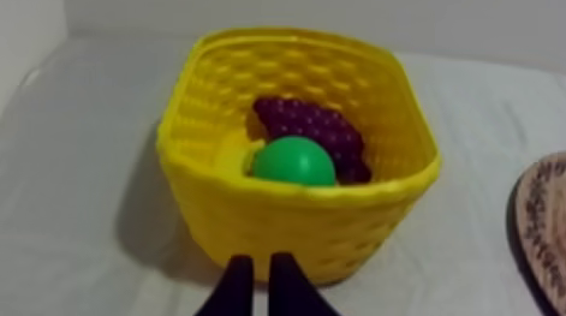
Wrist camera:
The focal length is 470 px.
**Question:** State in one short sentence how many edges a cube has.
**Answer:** A cube has twelve edges.

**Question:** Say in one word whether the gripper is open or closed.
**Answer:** Closed

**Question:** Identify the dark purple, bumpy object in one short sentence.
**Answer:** It is a bunch of toy grapes.

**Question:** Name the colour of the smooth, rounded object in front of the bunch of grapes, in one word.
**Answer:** Green

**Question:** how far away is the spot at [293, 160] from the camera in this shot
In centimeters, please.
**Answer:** 36.1cm.

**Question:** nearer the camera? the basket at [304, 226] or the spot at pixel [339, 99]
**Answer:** The basket at [304, 226].

